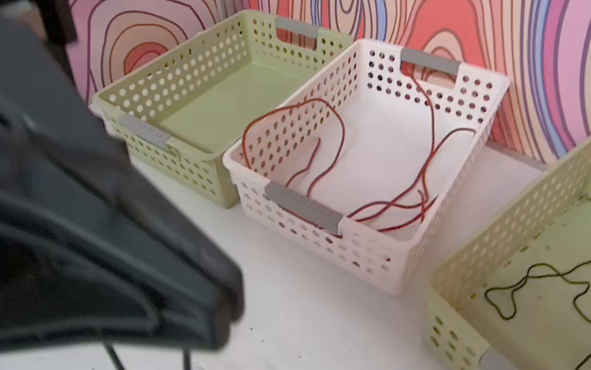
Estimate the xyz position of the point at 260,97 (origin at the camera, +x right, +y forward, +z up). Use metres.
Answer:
(-0.053, 0.663, 0.125)

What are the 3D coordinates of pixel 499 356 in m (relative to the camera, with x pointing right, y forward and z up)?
(0.132, 0.279, -0.103)

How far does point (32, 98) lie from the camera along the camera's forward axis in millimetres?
90

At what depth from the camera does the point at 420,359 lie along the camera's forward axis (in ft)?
1.206

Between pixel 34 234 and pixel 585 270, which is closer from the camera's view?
pixel 34 234

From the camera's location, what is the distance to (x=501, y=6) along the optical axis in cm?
49.9

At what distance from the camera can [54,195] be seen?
80 millimetres

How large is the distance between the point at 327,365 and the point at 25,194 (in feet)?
1.095

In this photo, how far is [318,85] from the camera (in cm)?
54.1

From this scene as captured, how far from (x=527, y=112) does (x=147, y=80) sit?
0.497 m

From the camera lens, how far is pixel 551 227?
449 mm

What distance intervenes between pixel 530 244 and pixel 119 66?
68.1 cm

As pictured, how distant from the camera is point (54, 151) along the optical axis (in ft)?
0.278

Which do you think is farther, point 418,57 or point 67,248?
point 418,57

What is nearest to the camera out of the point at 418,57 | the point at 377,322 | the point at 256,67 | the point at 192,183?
the point at 377,322

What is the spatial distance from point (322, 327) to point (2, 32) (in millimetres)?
347

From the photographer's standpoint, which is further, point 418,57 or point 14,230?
point 418,57

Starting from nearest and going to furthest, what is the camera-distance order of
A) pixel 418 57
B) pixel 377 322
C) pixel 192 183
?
pixel 377 322
pixel 192 183
pixel 418 57

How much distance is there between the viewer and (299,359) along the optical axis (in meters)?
0.378

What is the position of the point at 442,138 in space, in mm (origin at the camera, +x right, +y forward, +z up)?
(192, 558, 57)

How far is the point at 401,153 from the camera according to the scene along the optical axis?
547mm

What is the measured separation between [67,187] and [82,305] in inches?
1.12

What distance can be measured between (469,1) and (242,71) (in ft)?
1.190
